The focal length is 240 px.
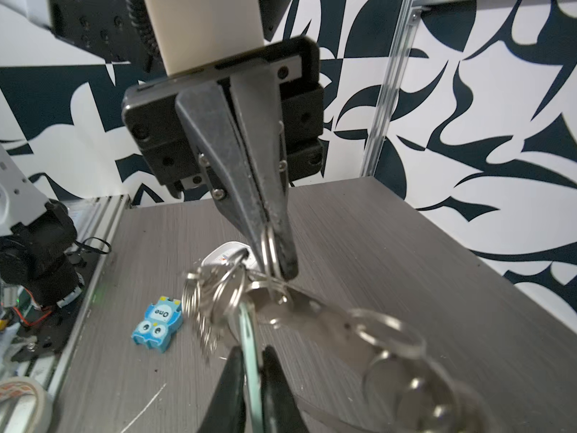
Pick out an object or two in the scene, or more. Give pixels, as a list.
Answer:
- keys [229, 289]
- keyring [326, 325]

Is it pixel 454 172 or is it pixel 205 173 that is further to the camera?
pixel 454 172

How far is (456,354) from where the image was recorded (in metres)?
0.363

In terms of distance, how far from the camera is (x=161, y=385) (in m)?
0.279

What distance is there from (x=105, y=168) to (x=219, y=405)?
688 millimetres

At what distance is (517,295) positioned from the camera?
0.460 m

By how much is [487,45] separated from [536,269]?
38.5 centimetres

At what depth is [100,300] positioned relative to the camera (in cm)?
35.6

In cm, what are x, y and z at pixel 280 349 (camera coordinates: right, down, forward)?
(-1.4, 17.2, 33.4)

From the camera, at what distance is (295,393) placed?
29.5cm

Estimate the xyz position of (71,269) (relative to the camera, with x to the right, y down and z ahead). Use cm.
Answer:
(-34.3, 7.7, 33.5)

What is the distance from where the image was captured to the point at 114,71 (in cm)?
47.6

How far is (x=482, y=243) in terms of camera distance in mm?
553

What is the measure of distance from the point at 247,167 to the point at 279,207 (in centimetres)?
1.9

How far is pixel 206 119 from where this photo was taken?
95 mm

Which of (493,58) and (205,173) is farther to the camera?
(493,58)

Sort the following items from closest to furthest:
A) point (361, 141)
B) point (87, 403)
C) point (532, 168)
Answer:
1. point (87, 403)
2. point (532, 168)
3. point (361, 141)
